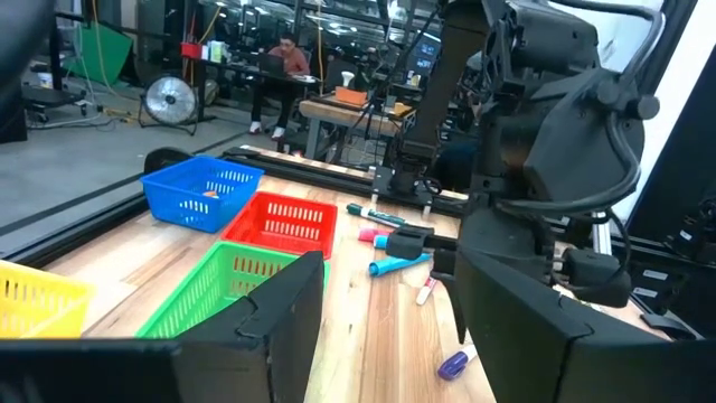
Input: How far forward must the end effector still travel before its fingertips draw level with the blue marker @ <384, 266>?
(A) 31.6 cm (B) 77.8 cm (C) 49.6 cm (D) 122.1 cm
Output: (A) 31.6 cm
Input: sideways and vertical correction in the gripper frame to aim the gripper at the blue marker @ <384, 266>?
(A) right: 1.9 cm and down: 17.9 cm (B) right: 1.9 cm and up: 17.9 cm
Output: (A) right: 1.9 cm and down: 17.9 cm
